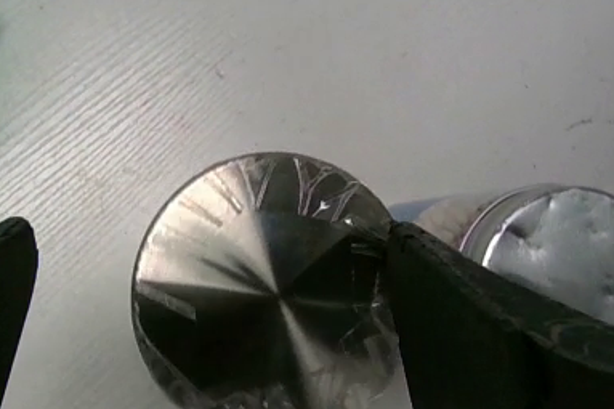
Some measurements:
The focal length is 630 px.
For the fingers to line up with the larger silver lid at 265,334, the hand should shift 14 millimeters to the right.
